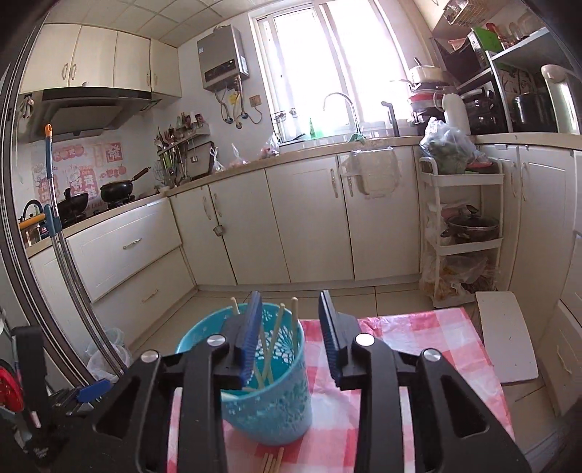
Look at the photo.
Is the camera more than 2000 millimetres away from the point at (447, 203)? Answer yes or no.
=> no
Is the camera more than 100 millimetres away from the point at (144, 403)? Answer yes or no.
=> no
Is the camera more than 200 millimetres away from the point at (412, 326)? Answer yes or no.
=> yes
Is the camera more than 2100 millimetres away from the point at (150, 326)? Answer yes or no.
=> no
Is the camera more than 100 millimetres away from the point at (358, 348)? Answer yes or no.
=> no
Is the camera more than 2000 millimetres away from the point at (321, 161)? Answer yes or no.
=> no
